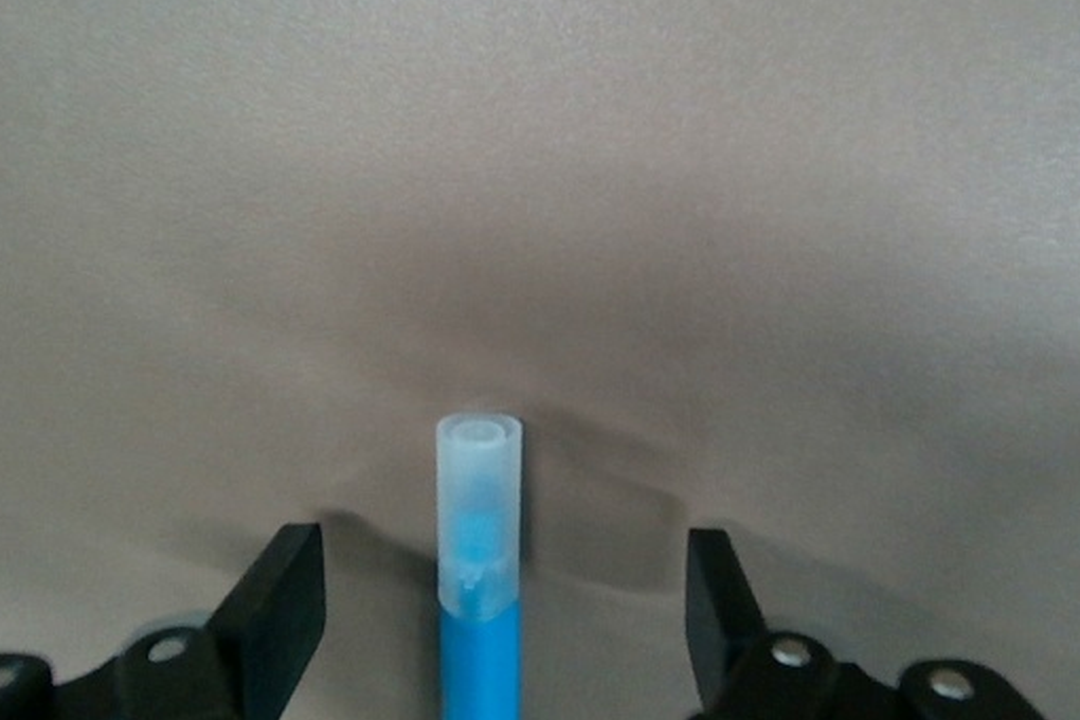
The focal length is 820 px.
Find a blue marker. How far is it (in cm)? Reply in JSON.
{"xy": [479, 443], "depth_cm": 14.9}
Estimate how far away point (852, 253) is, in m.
0.147
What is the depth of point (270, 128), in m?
0.144
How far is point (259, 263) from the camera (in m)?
0.149
